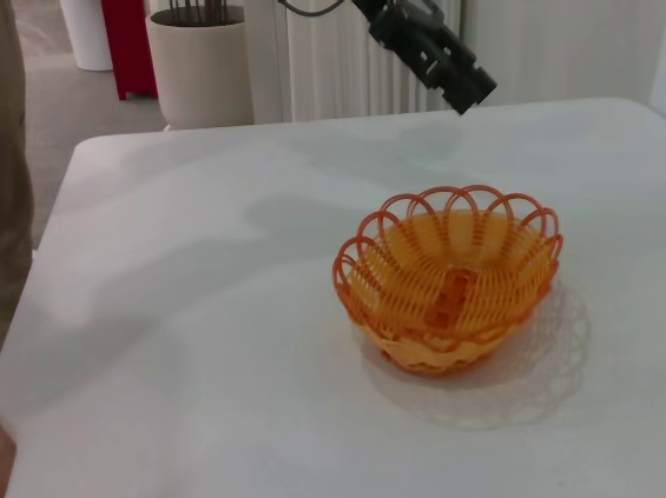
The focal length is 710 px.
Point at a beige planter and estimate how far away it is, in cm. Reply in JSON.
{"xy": [202, 58], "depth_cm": 202.4}
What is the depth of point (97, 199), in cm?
57.9
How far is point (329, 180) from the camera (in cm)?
61.2
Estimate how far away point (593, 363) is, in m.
0.398
